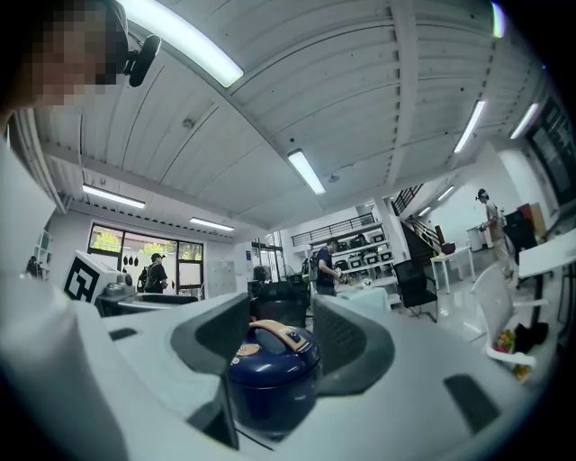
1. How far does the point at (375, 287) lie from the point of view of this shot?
1.94 m
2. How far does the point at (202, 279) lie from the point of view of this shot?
4.21 m
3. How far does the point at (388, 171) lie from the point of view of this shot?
2.50 m
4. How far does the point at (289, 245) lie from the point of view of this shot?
5.63 m
